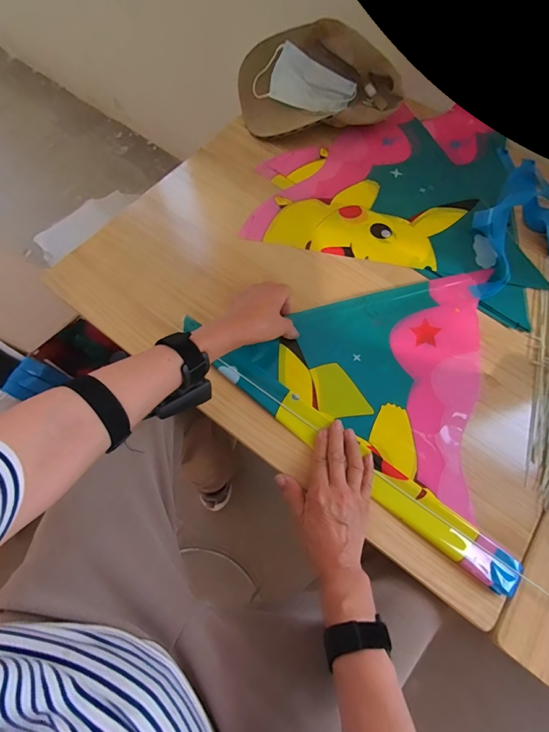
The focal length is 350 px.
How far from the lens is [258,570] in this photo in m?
0.886

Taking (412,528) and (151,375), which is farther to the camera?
(412,528)

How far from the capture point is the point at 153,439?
460 mm

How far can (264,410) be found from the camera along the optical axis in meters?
0.476

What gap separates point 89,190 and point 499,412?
60.96 inches

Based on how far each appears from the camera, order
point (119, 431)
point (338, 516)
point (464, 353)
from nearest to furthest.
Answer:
point (119, 431), point (338, 516), point (464, 353)

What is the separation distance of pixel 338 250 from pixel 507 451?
0.392 metres

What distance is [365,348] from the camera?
516mm

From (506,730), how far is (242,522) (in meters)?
0.807

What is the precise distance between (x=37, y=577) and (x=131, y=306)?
361 mm

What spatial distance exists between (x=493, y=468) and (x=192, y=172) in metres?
0.656

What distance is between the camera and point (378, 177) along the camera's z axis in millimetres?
643

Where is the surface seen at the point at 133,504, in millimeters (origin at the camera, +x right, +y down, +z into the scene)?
(-171, 169, 422)

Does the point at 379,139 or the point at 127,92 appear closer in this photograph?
the point at 379,139

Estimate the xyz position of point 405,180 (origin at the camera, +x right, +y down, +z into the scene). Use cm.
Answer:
(24.3, -34.4, 64.0)

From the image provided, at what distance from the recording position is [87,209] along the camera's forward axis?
1.230m

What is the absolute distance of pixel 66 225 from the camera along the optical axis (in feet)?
3.990

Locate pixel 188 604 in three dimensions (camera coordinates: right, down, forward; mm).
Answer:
(-95, 265, 384)

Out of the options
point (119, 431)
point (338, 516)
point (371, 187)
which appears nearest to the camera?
point (119, 431)

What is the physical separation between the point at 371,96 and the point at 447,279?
1.337ft

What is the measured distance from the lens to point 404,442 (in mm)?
470

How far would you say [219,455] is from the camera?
83.8 cm

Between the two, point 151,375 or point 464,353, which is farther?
point 464,353
